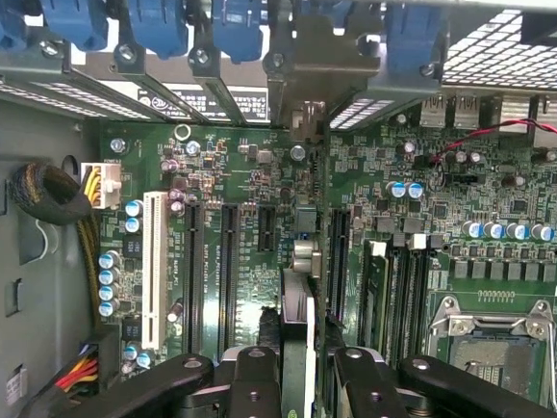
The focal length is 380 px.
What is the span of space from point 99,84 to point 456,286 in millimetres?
207

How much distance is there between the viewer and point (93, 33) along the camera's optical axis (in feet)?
0.300

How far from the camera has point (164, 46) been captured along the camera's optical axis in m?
0.093

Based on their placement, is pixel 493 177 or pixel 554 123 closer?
pixel 554 123

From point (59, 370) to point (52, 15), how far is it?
0.176 metres

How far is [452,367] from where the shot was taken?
0.324 feet

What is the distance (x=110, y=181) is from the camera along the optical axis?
0.194 metres

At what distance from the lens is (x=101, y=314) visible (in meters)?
0.216

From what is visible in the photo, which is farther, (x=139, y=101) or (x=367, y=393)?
(x=139, y=101)

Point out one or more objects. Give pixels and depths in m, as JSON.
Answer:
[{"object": "gpu", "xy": [299, 302], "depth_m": 0.139}]

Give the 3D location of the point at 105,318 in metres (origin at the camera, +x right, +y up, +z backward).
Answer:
(-0.099, -0.063, -0.217)

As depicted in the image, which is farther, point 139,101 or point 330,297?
point 330,297

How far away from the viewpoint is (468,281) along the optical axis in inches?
8.64

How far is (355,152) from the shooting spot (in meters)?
0.212

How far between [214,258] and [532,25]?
0.581ft

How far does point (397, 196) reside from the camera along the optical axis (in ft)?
0.701

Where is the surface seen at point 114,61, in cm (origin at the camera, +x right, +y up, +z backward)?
(-4.6, 4.2, -10.6)

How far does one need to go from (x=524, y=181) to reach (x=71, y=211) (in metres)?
0.227
